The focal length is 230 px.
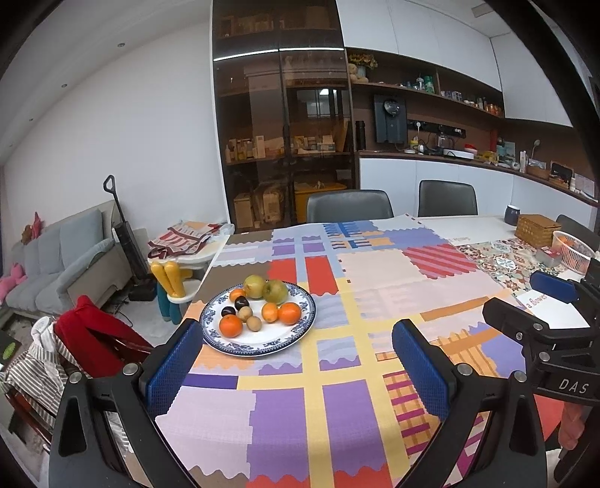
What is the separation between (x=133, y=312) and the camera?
156.9 cm

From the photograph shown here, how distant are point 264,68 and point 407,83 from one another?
113.6 centimetres

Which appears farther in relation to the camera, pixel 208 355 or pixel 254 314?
pixel 254 314

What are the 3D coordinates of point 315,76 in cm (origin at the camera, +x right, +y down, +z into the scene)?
(11.2, -113.4, 113.4)

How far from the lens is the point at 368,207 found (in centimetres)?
91.1

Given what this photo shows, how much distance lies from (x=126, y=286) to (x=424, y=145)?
297.5cm

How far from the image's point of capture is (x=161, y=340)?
1.30m

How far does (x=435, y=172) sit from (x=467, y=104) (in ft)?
2.93

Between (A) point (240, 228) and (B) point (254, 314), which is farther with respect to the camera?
(A) point (240, 228)

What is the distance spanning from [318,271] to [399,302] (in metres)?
0.21

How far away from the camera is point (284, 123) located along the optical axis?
122.7cm

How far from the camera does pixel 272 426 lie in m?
0.23

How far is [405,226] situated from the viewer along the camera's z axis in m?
0.80

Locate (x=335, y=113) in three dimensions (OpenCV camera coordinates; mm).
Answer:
(252, -930, 1301)

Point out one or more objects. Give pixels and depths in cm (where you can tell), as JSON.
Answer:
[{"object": "chair", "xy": [348, 206], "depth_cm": 90.8}, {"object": "pink mesh basket", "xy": [572, 250]}, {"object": "blue-patterned white plate", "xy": [263, 344], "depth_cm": 34.7}]

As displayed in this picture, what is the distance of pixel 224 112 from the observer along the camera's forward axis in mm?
1210

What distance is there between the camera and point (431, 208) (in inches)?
39.74

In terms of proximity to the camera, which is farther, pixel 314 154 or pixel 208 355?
pixel 314 154
